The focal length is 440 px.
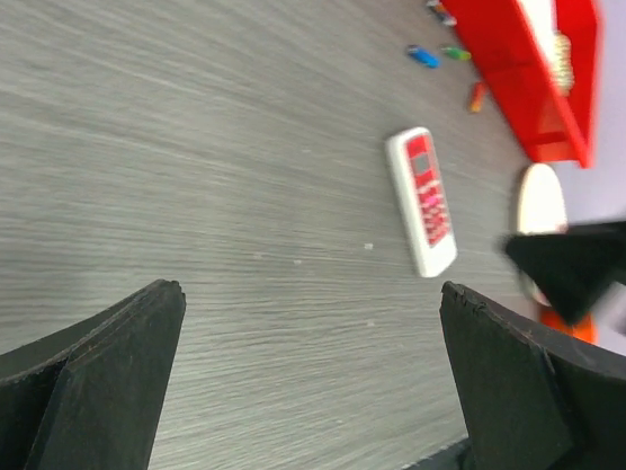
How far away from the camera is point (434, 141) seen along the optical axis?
0.44 metres

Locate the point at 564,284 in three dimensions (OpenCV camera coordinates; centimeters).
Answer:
(15.2, 3.0, 26.2)

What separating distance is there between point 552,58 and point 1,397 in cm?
71.9

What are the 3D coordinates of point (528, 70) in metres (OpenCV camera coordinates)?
(0.240, -0.183, 0.486)

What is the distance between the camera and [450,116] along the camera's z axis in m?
0.47

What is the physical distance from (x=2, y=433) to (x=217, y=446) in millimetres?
203

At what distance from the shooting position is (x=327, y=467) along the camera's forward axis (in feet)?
1.01

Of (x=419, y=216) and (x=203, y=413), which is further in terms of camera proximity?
(x=419, y=216)

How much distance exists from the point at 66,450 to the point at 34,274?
0.432 feet

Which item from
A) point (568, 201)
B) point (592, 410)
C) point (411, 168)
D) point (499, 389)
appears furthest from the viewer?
point (568, 201)

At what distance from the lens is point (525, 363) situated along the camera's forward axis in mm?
89

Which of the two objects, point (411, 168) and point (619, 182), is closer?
point (411, 168)

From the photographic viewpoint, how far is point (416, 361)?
398 millimetres

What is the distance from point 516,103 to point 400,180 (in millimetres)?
268

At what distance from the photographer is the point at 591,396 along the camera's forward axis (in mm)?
68

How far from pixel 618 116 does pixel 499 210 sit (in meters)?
0.36

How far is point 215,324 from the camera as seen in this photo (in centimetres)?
24.9

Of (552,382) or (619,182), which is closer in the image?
(552,382)

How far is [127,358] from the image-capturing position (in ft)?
0.35

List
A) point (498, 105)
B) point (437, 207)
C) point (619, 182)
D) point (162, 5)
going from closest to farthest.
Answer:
point (162, 5) < point (437, 207) < point (498, 105) < point (619, 182)

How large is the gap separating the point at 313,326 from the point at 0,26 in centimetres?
23.1

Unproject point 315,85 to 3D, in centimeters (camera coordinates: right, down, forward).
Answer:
(0.2, -10.8, 31.9)

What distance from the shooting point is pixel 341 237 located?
331 mm
